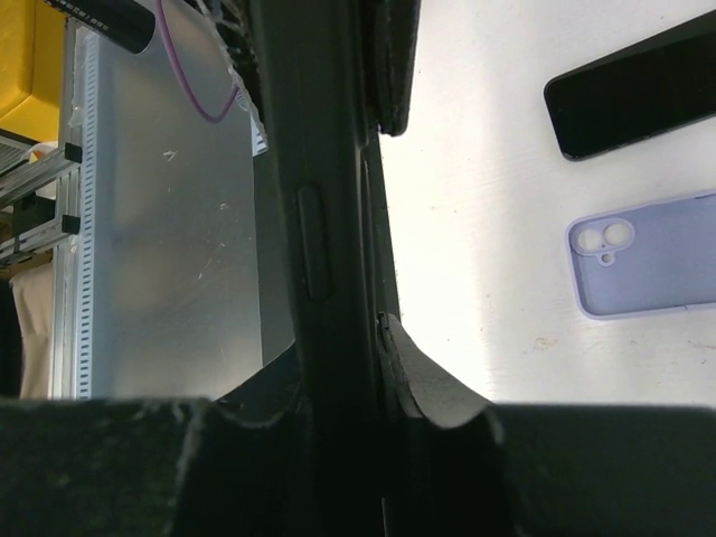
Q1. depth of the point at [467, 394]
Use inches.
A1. 3.1 inches

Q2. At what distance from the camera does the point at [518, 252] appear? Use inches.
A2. 13.5 inches

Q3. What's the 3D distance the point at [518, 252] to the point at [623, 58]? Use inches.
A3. 6.3 inches

